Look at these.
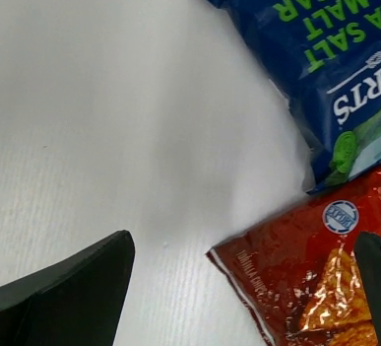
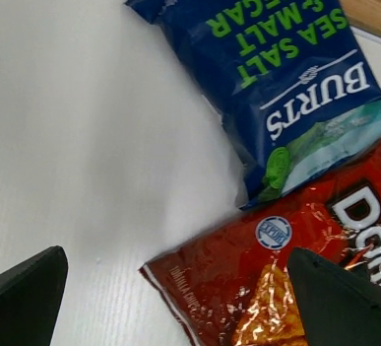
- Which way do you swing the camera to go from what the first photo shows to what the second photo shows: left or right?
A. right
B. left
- A.
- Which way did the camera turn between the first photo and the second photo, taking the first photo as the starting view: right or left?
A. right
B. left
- A.
